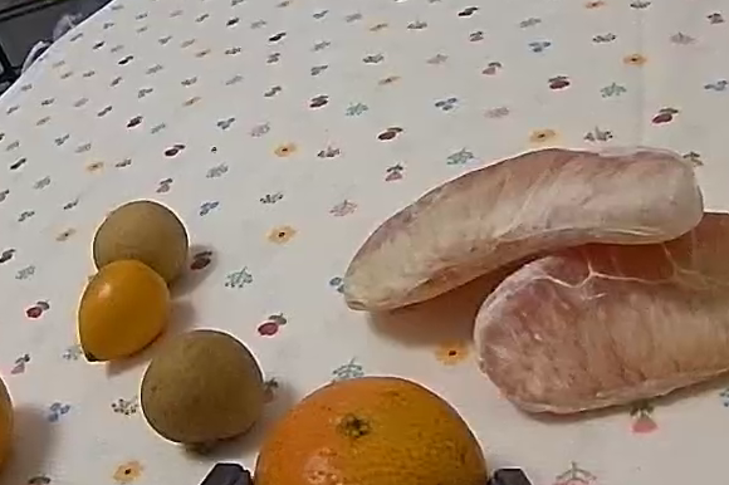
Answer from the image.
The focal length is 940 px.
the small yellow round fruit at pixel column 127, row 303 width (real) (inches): 1
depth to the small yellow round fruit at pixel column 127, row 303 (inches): 10
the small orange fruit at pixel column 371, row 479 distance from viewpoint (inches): 5
